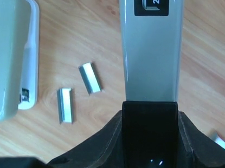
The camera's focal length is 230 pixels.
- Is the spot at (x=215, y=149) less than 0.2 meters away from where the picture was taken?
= Yes
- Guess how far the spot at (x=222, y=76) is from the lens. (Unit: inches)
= 8.4
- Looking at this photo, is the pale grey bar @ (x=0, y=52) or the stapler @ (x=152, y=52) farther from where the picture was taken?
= pale grey bar
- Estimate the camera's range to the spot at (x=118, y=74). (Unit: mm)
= 229
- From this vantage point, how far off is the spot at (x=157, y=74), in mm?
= 104
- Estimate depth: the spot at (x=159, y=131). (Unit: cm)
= 11.2
